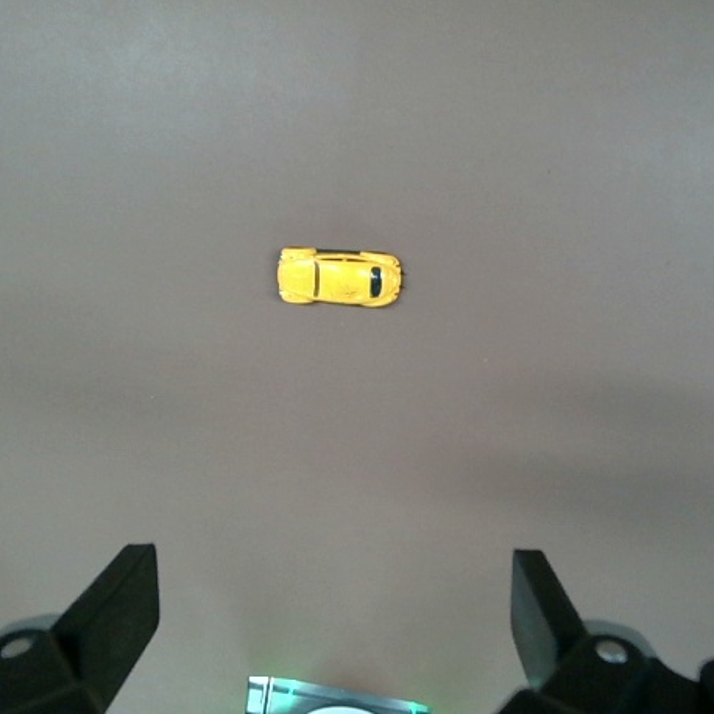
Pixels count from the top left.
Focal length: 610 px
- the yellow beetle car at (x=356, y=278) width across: 4.4 centimeters
